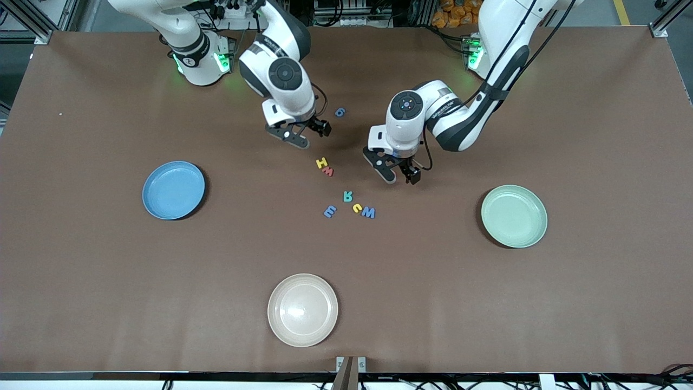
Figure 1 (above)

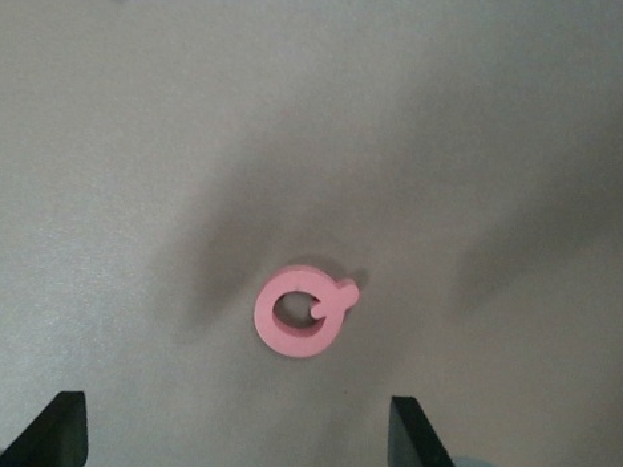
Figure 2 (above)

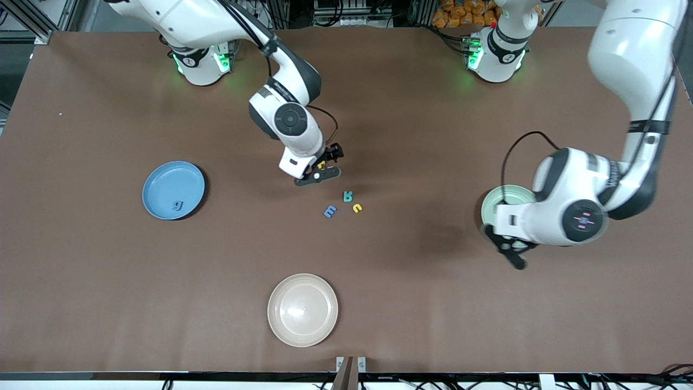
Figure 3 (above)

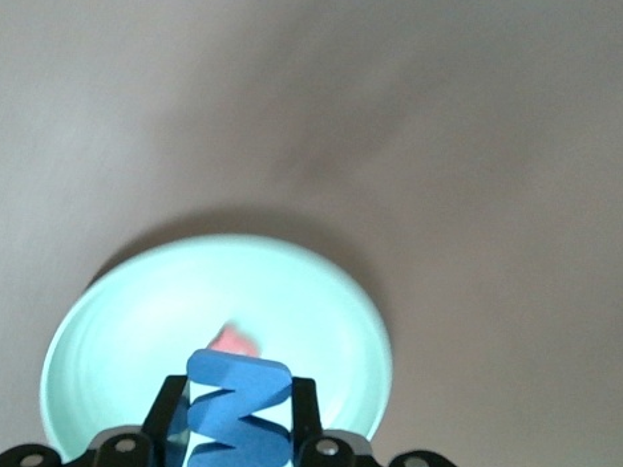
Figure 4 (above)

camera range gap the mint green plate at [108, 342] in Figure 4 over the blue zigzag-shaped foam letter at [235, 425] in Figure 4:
14.4 centimetres
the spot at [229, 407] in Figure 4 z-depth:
14.2 centimetres
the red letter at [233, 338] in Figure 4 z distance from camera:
29.9 centimetres
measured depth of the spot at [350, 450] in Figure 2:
20.5 centimetres
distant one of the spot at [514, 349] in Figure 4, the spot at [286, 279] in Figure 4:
the spot at [514, 349] in Figure 4
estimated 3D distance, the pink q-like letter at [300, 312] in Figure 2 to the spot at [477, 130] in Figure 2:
9.0 centimetres
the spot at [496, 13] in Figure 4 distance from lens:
27.2 centimetres
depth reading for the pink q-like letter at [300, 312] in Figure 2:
19.2 centimetres
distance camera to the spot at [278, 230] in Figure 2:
18.6 centimetres
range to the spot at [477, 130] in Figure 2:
18.1 centimetres
